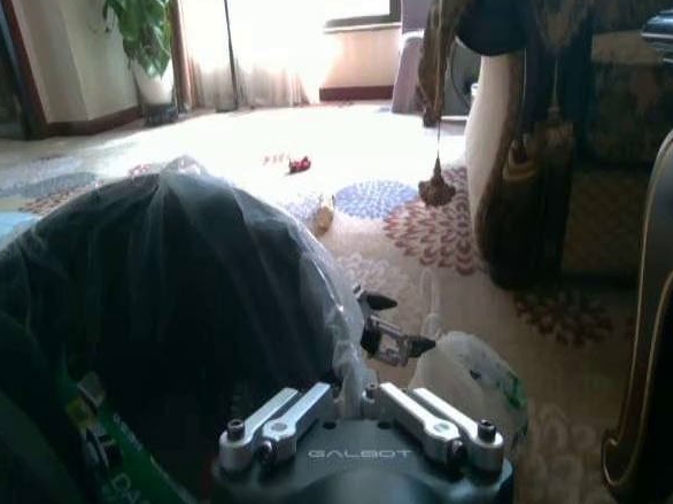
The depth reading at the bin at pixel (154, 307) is 22 centimeters.
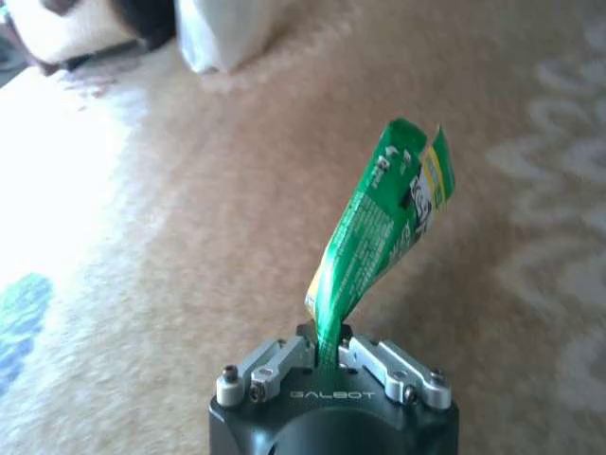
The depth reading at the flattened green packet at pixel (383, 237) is 17 centimeters.
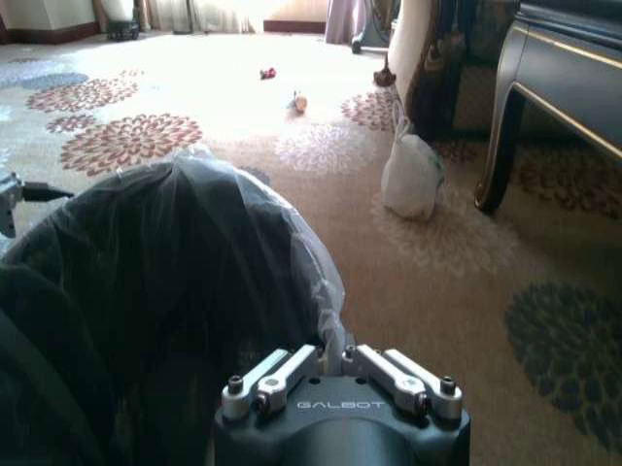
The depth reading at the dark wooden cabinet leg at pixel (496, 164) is 94 centimeters.
